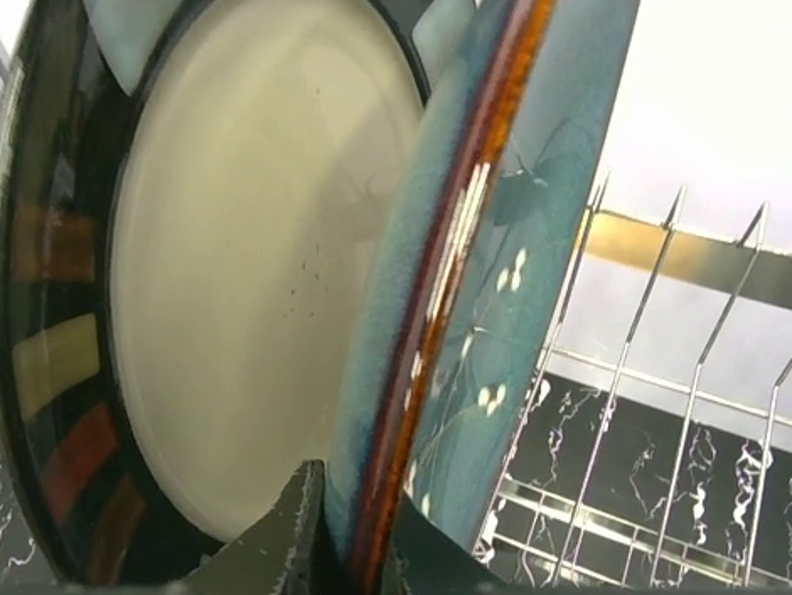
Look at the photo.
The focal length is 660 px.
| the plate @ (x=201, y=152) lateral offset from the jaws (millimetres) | left: 30 |
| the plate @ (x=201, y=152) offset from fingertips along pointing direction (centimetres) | 4.8 |
